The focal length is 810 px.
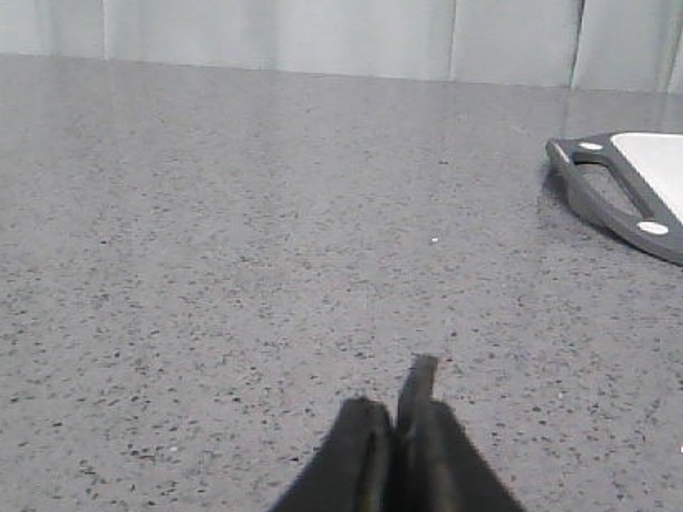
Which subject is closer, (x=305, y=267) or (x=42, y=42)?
(x=305, y=267)

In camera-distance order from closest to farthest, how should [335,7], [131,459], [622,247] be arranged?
[131,459] → [622,247] → [335,7]

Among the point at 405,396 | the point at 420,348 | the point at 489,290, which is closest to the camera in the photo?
the point at 405,396

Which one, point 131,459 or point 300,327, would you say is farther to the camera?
point 300,327

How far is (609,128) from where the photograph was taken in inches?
24.29

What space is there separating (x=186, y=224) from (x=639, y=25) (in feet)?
1.67

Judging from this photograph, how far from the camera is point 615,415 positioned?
0.27 m

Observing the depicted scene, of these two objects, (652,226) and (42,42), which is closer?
(652,226)

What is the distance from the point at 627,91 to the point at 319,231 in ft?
1.53

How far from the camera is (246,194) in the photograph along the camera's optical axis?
45.4cm

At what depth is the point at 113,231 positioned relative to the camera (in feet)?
1.32

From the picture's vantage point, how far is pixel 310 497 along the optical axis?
0.293 ft

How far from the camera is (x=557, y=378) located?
11.24 inches

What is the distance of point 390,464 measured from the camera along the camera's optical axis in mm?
112

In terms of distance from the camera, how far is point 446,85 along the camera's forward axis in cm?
74.0

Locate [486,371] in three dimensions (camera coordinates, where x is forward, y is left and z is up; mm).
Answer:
(289, -52, -42)

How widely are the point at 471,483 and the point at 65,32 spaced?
757 mm

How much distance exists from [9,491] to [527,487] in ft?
0.47

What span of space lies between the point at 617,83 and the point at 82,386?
24.49 inches

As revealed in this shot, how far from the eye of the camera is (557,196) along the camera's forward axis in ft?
1.53

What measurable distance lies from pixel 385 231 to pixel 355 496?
1.065 feet

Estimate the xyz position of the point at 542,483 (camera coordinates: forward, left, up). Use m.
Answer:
(0.234, -0.059, -0.067)

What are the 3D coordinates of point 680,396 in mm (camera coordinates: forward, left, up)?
(276, -118, -49)
